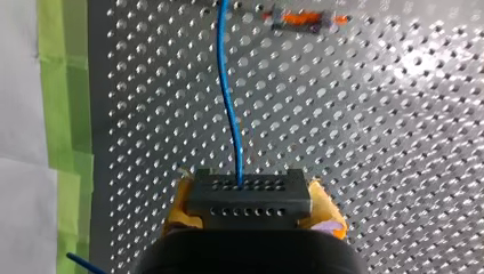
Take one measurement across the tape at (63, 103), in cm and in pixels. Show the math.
True span ≈ 4.9 cm
Opposite edges: (47, 137), (90, 135)
Span in the image = sqrt((90 - 47)^2 + (137 - 135)^2) = 43 px
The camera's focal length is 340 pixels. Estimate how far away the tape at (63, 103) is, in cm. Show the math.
Depth = focal length * true span / span in the image = 340 * 4.9 / 43 = 38.7 cm
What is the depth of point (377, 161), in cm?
35.2
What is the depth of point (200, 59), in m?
0.334
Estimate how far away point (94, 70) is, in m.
0.346
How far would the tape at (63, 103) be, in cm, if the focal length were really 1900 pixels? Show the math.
Depth = focal length * true span / span in the image = 1900 * 4.9 / 43 = 216.5 cm
